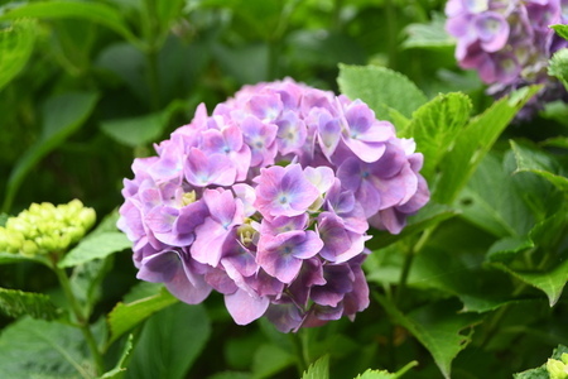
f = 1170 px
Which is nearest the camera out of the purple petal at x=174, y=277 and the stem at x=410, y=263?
That would be the purple petal.
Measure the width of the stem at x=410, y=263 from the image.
Approximately 0.5 cm.
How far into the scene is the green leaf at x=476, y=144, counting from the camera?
About 62.9 cm.
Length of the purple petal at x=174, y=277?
Maybe 3.6 cm.
